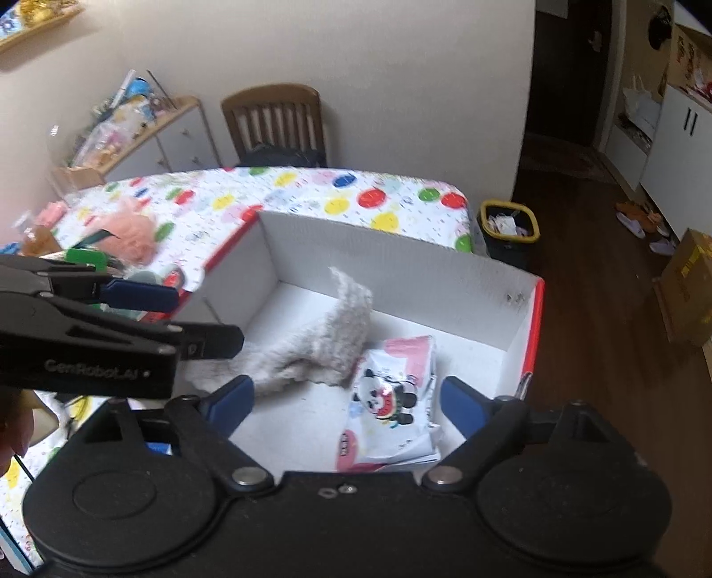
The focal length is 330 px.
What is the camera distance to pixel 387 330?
0.35 metres

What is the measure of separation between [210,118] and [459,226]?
1.28 m

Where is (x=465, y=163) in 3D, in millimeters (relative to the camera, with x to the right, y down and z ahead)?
(456, -545, 1158)

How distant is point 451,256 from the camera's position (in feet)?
0.87

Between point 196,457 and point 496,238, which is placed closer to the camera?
point 196,457

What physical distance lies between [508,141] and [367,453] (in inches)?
48.33

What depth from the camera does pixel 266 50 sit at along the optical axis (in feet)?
3.06

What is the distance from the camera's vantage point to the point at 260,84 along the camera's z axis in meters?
1.05

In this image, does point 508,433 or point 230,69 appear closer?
point 508,433

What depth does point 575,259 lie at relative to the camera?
136.3 centimetres

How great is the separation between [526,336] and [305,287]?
0.832 ft

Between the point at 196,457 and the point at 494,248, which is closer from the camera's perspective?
the point at 196,457

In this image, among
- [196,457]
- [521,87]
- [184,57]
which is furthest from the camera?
[184,57]

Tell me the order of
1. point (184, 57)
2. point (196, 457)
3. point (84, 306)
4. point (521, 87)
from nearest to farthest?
point (196, 457) → point (84, 306) → point (521, 87) → point (184, 57)

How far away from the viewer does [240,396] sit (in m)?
0.12

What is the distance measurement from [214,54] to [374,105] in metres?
0.68

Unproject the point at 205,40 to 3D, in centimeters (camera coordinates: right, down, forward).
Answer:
(-56.0, -102.8, 89.8)

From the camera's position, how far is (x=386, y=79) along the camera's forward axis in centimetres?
96.7

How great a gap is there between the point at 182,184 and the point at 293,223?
18.66 inches

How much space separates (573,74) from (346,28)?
2.16 metres

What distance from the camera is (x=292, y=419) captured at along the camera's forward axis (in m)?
0.29

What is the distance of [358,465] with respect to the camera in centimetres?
22.3

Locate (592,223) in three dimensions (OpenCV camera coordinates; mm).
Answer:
(1440, -469, 1526)
